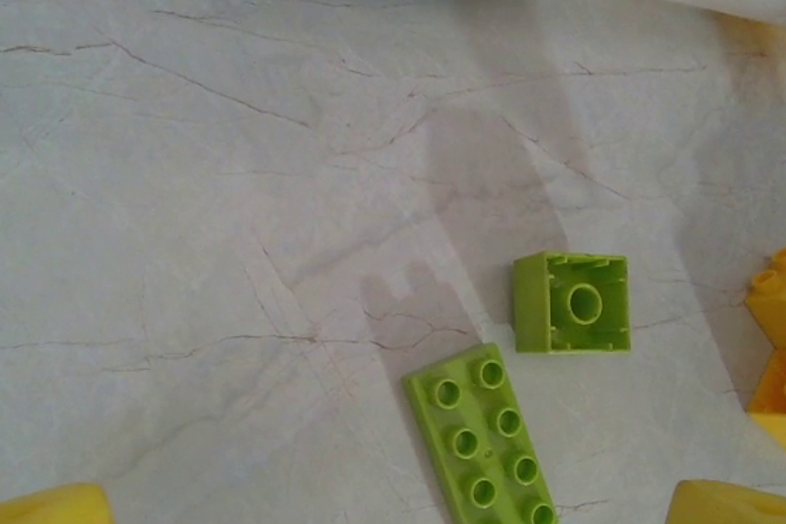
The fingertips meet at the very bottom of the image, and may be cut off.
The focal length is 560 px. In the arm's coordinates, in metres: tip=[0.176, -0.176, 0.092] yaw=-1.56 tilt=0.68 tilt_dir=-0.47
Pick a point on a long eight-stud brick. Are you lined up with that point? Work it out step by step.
Long eight-stud brick: at (484, 452)
Going straight down, the gripper lands at: (296, 454)
Offset right in the picture: about 0.057 m
Offset up in the picture: about -0.001 m
Picture right, in the arm's axes = (cos(yaw), sin(yaw)) = (cos(-1.56), sin(-1.56)) = (0.011, -1.000)
Picture up, in the arm's axes = (-sin(yaw), cos(yaw)) = (1.000, 0.011)
Move = offset right * picture right + offset up * picture up = 0.057 * (0.011, -1.000) + (-0.001) * (1.000, 0.011) = (0.000, -0.057) m
Target = tip + move = (0.176, -0.176) + (0.000, -0.057) = (0.176, -0.233) m
Distance to move = sqrt(0.000^2 + (-0.057)^2) = 0.057 m
Lined up (within 0.02 m)? 0.057 >= 0.02, so no
